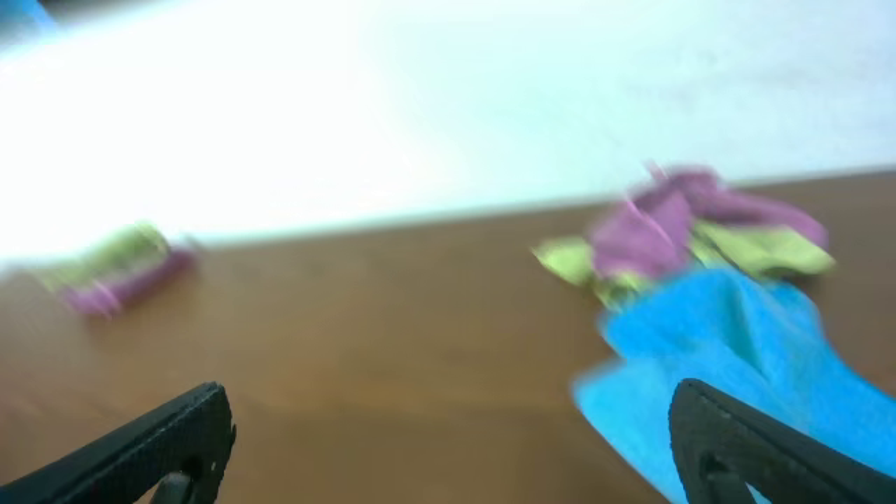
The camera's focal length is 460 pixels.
What is the remaining forward travel for the fingers to reach the blue cloth at <723, 329>? No need to be exact. -> About 183 mm.
Is the blue cloth at <723, 329> further left than the gripper is? -> no
